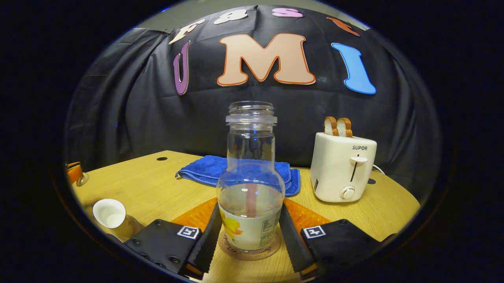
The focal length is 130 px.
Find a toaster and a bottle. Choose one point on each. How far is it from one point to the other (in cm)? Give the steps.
Toaster: pixel (343, 154), depth ≈ 19.1 cm
Bottle: pixel (251, 185), depth ≈ 9.2 cm
Difference in the image plane ≈ 17.4 cm
Depth difference = 19.1 - 9.2 = 9.9 cm
Total distance = √(difference in the image plane² + depth difference²) = √(17.4² + 9.9²) = 20.0 cm
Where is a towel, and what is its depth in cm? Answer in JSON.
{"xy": [203, 171], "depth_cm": 36.3}
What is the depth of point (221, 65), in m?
0.418
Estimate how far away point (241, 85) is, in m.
0.424
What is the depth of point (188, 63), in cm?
37.4
